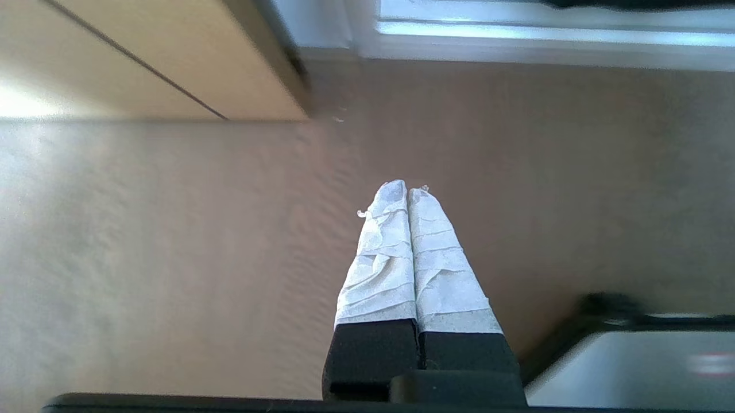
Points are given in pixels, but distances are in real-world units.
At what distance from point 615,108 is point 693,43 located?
0.449ft

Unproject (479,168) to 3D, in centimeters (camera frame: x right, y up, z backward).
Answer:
(20.3, 7.8, -68.3)

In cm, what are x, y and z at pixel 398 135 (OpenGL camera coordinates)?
(5.6, 13.9, -69.3)

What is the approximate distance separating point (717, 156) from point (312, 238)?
0.741m

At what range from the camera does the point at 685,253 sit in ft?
2.167

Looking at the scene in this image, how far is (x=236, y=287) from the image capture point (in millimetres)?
685

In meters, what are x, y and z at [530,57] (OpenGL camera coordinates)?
(0.292, 0.277, -0.671)

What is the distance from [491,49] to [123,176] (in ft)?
2.346

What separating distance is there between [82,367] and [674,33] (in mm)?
1192

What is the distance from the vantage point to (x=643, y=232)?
66.5cm

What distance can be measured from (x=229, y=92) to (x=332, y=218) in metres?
0.271

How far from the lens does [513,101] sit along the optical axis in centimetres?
68.8

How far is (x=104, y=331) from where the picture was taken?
0.695 m

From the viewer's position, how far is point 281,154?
697mm

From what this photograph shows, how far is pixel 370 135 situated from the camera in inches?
27.35

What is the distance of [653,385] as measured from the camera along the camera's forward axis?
425 millimetres

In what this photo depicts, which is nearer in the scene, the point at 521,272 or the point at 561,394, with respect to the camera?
the point at 561,394

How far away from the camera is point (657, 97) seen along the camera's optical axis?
0.677 m

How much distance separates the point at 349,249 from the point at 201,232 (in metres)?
0.276

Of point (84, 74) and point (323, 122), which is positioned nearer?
point (84, 74)
